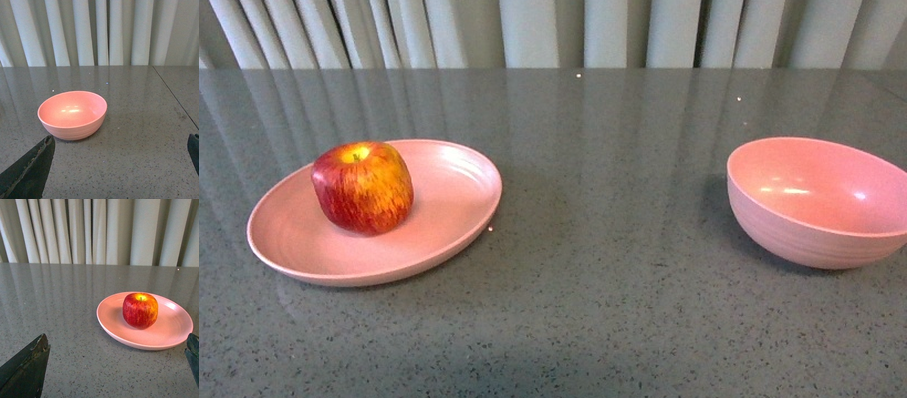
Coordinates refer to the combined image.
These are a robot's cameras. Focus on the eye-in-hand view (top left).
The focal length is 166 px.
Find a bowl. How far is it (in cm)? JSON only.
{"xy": [73, 114], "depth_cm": 40.1}
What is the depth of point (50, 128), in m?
0.29
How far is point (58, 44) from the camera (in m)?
0.67
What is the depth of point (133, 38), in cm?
69.0
